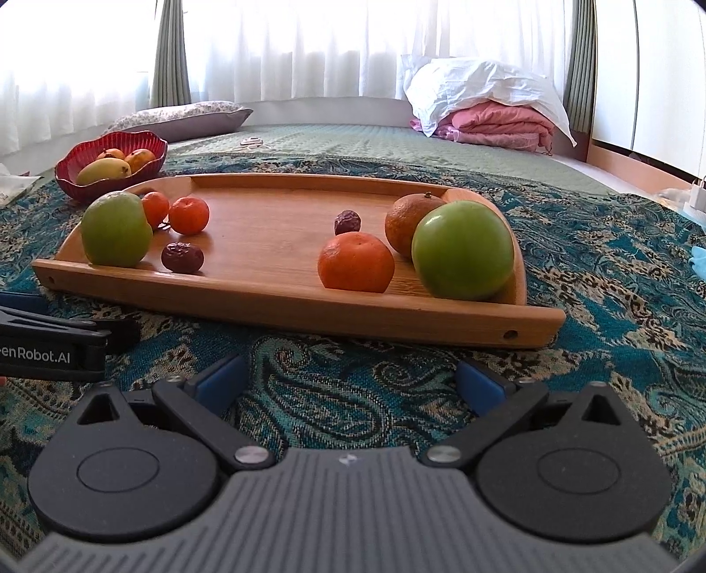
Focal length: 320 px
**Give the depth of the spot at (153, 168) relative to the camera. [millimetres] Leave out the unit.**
448

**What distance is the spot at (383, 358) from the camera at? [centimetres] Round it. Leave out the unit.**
16

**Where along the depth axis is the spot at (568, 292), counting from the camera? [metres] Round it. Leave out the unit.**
0.21

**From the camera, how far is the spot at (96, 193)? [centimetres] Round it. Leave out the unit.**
38

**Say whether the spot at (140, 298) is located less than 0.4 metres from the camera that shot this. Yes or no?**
Yes.

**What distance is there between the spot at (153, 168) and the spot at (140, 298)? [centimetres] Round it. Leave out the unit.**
39

